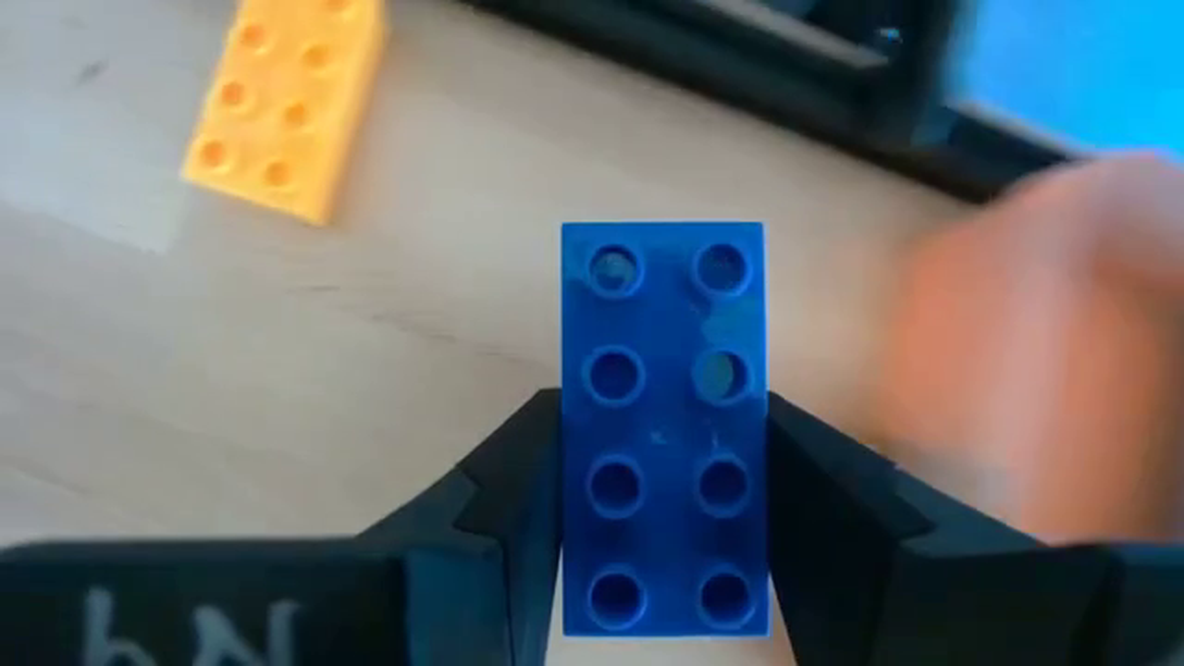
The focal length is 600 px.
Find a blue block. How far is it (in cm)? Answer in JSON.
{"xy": [663, 278], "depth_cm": 9.2}
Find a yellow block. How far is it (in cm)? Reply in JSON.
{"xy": [285, 100], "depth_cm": 15.6}
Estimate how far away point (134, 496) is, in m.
0.17
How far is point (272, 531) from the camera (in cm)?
17.1
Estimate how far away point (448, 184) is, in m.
0.18
